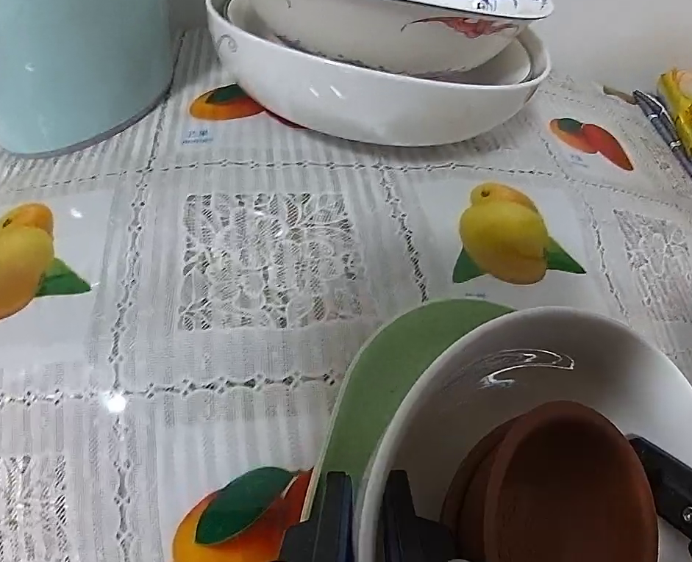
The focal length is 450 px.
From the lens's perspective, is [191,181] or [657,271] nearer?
[191,181]

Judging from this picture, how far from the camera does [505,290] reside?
0.203m

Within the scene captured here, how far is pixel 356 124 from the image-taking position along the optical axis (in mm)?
203

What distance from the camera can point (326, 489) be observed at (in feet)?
0.313

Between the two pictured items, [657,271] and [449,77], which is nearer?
[449,77]

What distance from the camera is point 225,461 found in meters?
0.146

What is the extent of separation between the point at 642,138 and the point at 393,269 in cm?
32.9

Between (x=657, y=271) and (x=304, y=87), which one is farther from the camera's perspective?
(x=657, y=271)

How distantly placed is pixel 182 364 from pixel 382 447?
0.103m

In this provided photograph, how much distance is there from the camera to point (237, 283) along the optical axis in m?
0.185

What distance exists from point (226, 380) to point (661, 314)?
9.61 inches

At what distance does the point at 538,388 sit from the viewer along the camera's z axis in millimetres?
122

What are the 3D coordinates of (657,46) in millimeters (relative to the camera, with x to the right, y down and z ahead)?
(331, -284, 365)

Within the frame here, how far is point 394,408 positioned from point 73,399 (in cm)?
12.2

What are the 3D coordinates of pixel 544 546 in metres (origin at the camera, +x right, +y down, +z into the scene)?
(0.054, 0.069, 0.097)

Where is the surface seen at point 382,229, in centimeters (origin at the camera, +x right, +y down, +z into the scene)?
(1.7, -2.4, 21.3)

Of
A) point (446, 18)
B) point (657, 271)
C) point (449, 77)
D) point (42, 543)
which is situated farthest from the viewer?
point (657, 271)

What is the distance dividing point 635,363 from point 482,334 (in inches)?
2.35

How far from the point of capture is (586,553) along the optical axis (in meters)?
0.097

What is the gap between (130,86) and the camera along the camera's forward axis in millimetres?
223

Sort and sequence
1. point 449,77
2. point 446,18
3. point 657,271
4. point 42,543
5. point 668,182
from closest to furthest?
point 42,543 → point 446,18 → point 449,77 → point 657,271 → point 668,182

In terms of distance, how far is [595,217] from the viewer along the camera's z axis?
25.3 cm

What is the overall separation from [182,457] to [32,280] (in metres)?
0.111
